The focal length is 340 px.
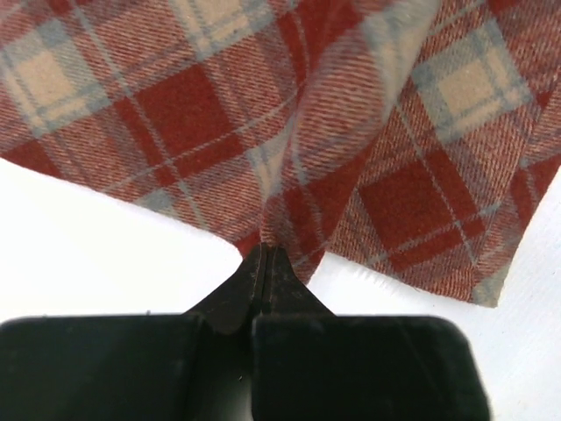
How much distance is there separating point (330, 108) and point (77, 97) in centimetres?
14.1

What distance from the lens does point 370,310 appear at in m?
0.207

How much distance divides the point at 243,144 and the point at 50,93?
0.110m

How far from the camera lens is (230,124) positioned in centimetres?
17.9

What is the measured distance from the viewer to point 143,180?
0.638 feet

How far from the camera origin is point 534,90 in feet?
0.534

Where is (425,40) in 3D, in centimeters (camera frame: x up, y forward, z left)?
(8.3, 16.2, -6.8)

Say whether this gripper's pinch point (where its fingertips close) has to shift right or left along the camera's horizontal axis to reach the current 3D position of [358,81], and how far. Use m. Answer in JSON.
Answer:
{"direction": "right", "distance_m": 0.036}

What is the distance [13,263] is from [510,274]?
0.315 metres

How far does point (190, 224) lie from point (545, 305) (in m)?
0.210

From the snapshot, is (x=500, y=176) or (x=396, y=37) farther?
(x=500, y=176)

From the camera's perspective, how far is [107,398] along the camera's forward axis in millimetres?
30

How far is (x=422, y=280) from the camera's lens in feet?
0.617

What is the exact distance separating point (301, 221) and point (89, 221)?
0.146 metres

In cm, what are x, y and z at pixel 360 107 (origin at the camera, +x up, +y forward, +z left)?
(4.3, 13.7, -3.1)

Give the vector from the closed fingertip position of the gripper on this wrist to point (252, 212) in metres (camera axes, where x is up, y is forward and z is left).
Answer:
(0.018, 0.041, 0.011)

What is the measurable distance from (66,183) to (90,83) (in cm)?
6.4

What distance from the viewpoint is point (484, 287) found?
18.1 centimetres

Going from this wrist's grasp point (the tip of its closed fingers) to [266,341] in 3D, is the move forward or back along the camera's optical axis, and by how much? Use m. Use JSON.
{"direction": "back", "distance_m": 0.117}

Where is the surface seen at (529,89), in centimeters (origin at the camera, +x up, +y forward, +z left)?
(6.1, 16.3, -11.9)

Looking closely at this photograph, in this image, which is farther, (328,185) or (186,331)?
(328,185)

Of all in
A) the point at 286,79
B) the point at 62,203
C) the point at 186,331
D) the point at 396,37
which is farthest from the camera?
the point at 62,203

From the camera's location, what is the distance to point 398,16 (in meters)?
0.136

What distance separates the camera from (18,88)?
0.186 m

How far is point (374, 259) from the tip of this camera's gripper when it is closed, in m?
0.071

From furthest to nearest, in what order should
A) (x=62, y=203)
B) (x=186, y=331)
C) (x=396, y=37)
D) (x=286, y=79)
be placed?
(x=62, y=203) > (x=286, y=79) > (x=396, y=37) > (x=186, y=331)

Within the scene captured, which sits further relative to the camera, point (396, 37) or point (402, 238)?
point (402, 238)
